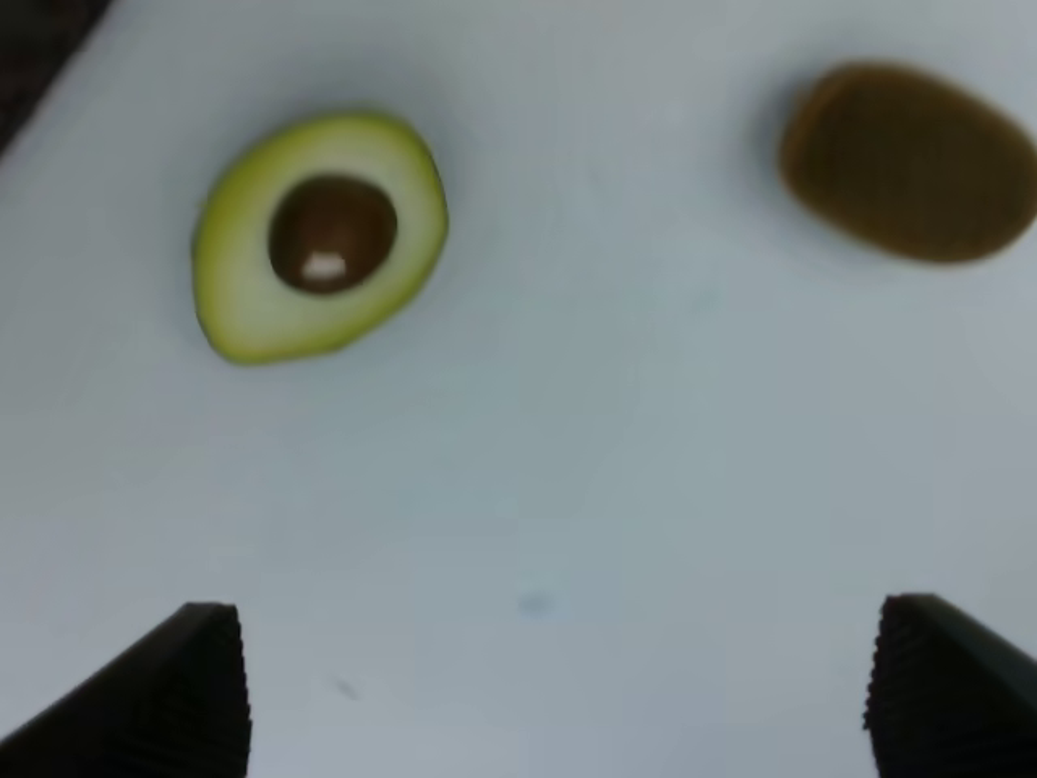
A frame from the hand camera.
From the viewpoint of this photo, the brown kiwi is 30 cm away.
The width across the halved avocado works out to 7 cm.
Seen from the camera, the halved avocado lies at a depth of 27 cm.
